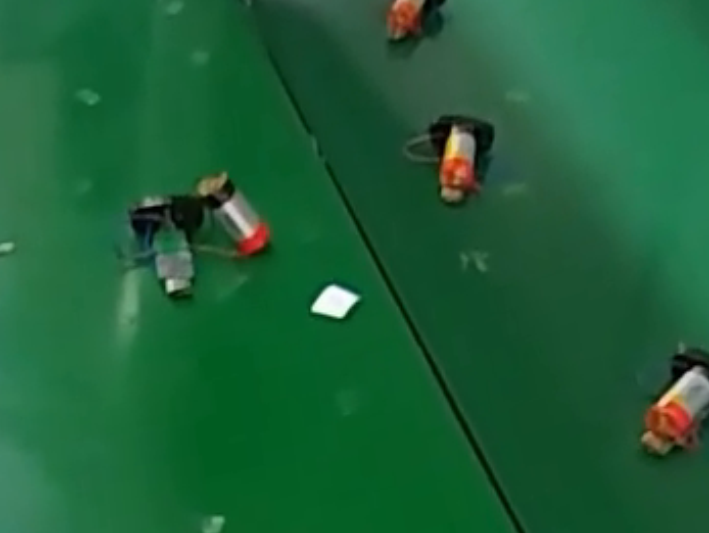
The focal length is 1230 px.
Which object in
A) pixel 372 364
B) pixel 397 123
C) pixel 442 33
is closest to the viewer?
pixel 372 364

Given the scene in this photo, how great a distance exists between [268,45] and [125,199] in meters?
0.166

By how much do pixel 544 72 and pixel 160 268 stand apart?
0.929ft

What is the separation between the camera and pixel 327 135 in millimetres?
651

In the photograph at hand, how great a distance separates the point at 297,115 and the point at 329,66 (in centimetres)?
5.3

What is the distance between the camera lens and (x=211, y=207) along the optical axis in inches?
21.64

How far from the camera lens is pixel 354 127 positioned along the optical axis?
0.654m

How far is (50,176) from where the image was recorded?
1.906ft

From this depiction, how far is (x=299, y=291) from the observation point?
55.0cm

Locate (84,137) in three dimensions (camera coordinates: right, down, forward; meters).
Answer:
(-0.133, -0.064, 0.612)

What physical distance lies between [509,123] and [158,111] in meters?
0.185

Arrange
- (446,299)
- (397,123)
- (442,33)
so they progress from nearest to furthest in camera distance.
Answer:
(446,299) < (397,123) < (442,33)

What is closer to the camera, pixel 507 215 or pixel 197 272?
pixel 197 272

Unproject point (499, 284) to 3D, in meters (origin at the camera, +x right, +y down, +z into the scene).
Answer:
(0.069, 0.009, 0.586)

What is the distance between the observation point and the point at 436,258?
0.590 meters

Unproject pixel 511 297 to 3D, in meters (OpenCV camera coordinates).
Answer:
(0.075, 0.015, 0.586)

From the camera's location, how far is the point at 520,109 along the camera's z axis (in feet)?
2.229

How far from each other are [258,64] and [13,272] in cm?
20.5

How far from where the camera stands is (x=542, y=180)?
63.5cm

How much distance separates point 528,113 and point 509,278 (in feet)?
0.423

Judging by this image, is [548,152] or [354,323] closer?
[354,323]

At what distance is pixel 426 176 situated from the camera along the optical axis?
62.5 centimetres

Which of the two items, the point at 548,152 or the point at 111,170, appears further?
the point at 548,152
